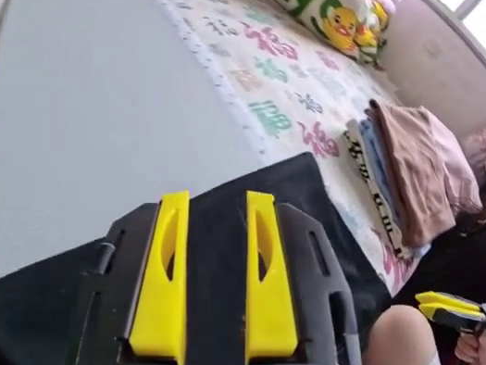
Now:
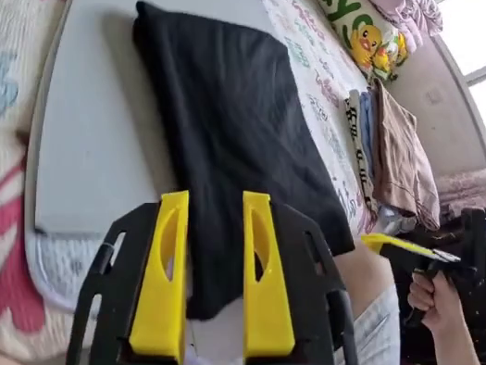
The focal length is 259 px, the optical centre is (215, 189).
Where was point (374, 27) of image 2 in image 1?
[344, 8]
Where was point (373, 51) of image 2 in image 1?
[353, 33]
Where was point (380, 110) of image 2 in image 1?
[387, 139]
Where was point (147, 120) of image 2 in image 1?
out of view
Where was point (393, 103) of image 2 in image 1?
[398, 112]
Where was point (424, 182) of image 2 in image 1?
[455, 171]
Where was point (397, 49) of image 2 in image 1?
[377, 18]
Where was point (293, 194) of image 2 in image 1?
out of view
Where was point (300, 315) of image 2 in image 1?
on the gripper
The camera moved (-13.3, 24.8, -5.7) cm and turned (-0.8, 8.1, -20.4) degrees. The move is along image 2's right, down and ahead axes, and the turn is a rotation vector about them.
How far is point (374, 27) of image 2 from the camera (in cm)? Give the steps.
Match in image 1: (344, 8)
Lens distortion: too large to triangulate
Depth ≈ 104.7 cm
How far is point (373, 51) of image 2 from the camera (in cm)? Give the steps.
Match in image 1: (353, 33)
Lens distortion: too large to triangulate
Depth ≈ 114.4 cm
